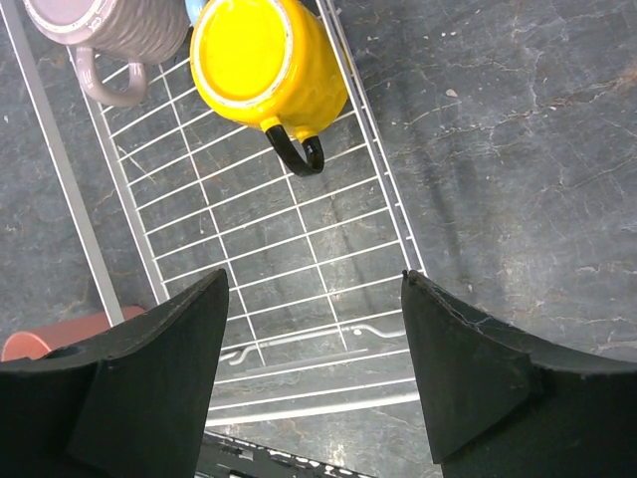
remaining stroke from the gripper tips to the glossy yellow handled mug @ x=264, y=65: 14.3 centimetres
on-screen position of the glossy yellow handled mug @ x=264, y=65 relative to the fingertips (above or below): above
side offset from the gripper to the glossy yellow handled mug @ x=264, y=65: left 3.0 centimetres
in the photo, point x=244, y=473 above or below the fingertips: below
